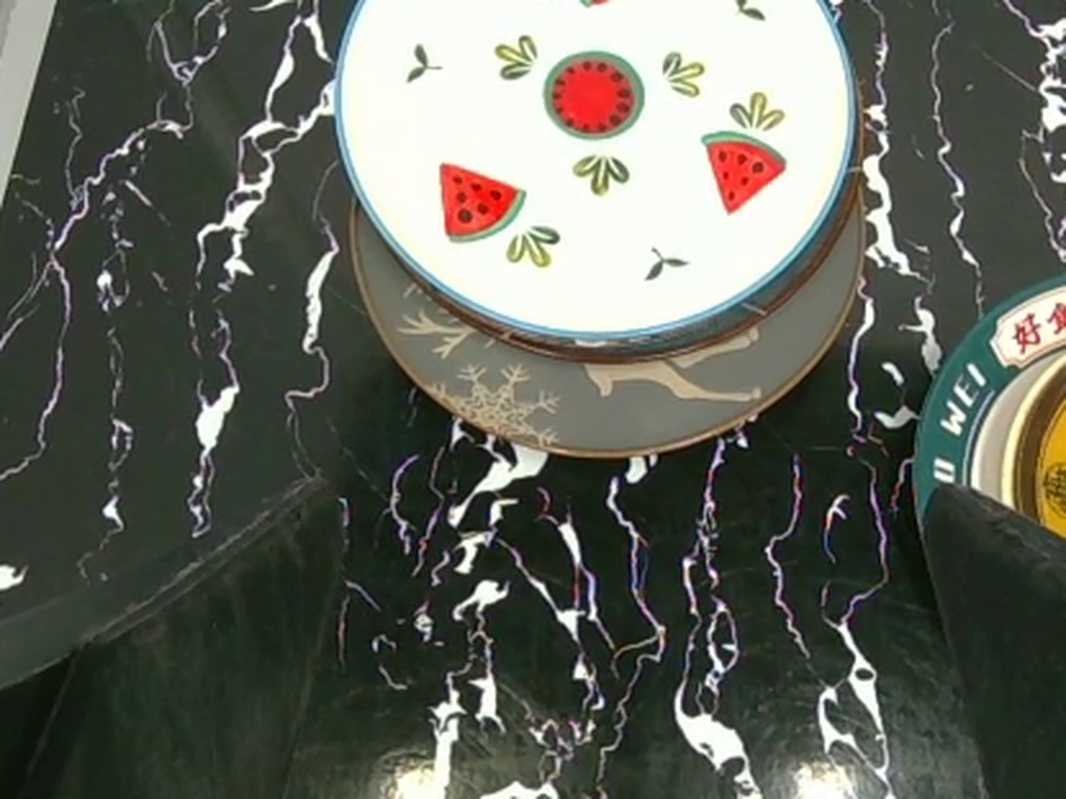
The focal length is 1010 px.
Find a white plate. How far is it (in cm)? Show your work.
Location: (617, 245)
Endpoints: (337, 109), (854, 109)
Size in the image = 854 − 337 = 517 px
Real size ≈ 20.5 cm
Depth = focal length × real size ÷ size in the image = 1010 × 20.5 ÷ 517 = 40.0 cm
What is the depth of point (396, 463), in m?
0.410
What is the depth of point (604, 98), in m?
0.410
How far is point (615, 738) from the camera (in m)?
0.376
